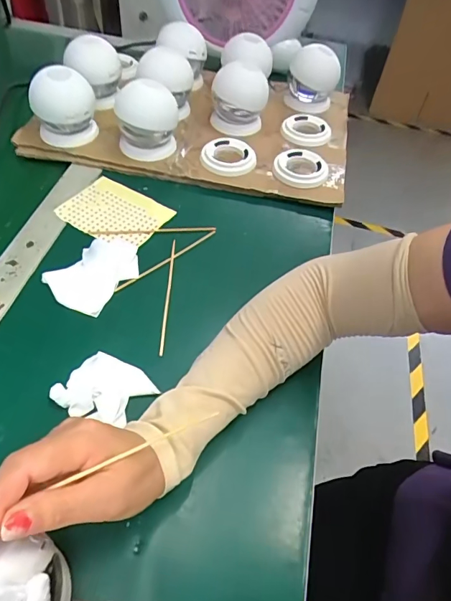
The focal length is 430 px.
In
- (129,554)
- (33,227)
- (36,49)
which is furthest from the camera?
(36,49)

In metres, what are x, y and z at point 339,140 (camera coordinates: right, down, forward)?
(0.171, -0.241, 0.645)

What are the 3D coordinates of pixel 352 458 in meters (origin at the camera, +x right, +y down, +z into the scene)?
(0.347, 0.434, 1.176)

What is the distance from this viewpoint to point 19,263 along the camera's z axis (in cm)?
44.5

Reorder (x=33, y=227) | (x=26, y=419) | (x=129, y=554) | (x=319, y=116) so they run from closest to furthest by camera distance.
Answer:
(x=129, y=554) → (x=26, y=419) → (x=33, y=227) → (x=319, y=116)

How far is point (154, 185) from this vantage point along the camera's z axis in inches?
21.68

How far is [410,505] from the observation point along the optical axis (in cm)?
43.0

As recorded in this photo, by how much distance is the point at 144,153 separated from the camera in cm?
55.7

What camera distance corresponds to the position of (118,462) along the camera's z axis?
24.3cm

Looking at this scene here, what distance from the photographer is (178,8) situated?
0.704 meters

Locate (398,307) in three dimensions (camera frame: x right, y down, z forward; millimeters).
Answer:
(125, 5, 308)

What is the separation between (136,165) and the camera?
0.559 metres

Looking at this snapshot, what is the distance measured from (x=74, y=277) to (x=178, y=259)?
110 mm

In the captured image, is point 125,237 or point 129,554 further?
point 125,237

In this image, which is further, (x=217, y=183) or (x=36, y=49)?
(x=36, y=49)

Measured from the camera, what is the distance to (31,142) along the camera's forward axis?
573 mm

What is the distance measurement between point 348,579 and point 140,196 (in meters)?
0.475

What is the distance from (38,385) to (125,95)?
365mm

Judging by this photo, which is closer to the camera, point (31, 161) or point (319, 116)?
point (31, 161)

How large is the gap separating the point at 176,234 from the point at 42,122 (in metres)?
0.246

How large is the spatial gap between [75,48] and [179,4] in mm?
211

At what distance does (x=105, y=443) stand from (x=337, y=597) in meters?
0.328

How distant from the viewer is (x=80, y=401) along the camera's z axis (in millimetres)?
341
